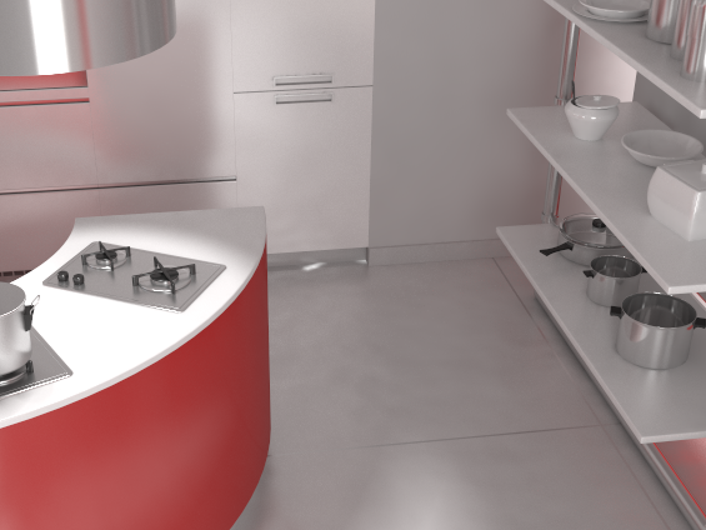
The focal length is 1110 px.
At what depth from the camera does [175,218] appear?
3.54 meters

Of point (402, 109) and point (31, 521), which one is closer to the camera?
point (31, 521)

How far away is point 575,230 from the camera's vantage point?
4352 mm

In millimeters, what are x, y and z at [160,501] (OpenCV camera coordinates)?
(-529, 651, 3002)

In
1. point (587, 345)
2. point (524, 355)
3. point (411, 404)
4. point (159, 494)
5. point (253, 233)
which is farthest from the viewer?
point (524, 355)

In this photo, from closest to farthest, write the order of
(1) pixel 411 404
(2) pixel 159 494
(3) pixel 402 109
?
(2) pixel 159 494 < (1) pixel 411 404 < (3) pixel 402 109

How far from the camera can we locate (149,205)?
4.85 meters

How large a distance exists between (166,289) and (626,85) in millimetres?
2732

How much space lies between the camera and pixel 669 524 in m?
3.61

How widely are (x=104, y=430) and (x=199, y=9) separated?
228cm

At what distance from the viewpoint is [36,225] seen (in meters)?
4.79

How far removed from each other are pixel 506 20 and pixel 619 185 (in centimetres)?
133

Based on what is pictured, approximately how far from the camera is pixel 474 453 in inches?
154

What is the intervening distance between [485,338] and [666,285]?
1.57m

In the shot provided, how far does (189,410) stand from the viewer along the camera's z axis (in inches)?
118

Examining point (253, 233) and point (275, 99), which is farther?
point (275, 99)

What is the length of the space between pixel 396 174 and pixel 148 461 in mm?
2412

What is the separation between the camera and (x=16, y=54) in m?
2.32

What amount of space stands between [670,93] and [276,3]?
2.02 meters

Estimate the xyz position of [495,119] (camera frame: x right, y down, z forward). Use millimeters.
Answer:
(628, -643, 4974)

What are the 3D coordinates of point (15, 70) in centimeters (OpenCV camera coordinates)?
(-72, -41, 234)

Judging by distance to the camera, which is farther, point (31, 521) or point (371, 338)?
point (371, 338)

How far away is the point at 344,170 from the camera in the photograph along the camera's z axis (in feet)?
16.2
